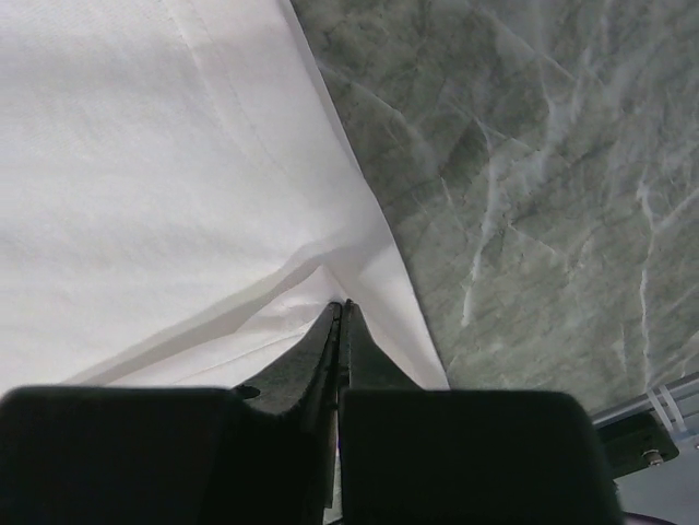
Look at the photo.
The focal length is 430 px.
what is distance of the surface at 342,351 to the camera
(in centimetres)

Somewhere near 10.1 cm.

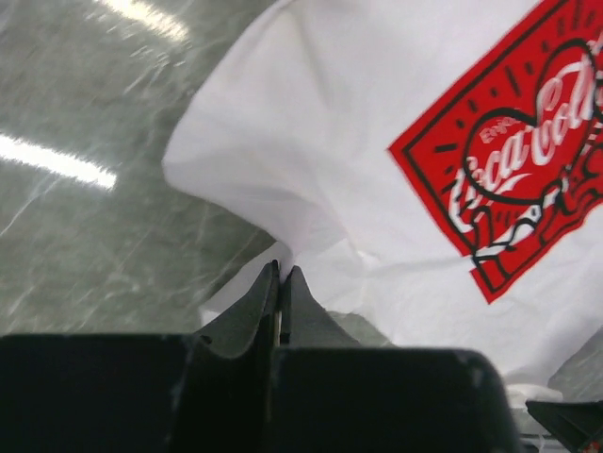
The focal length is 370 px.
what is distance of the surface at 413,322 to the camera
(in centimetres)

Somewhere near 40.1 cm.

